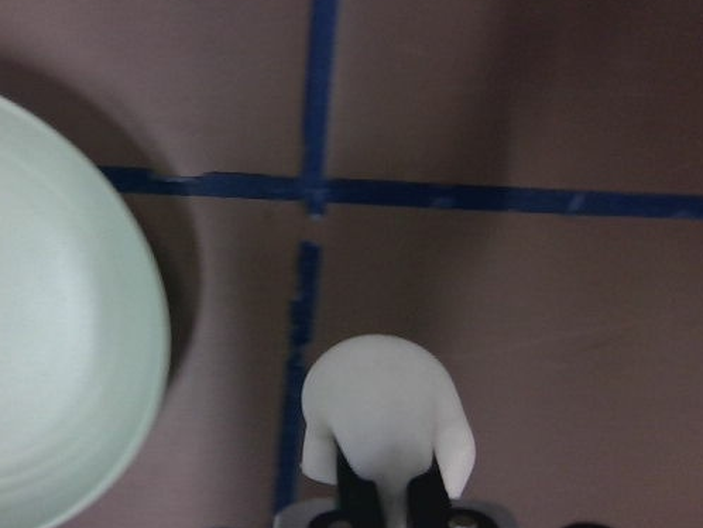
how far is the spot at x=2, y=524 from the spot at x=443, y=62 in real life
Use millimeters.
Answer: Going straight from the spot at x=443, y=62 to the spot at x=2, y=524 covers 261 millimeters.
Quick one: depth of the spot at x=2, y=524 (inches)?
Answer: The spot at x=2, y=524 appears at a camera distance of 10.8 inches.
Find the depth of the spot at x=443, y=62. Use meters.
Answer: The spot at x=443, y=62 sits 0.244 meters from the camera.
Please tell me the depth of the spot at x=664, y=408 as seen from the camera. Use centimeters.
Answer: The distance from the camera to the spot at x=664, y=408 is 30.0 centimeters.
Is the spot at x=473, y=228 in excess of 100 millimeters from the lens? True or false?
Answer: true
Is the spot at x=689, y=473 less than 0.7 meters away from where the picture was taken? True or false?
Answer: true
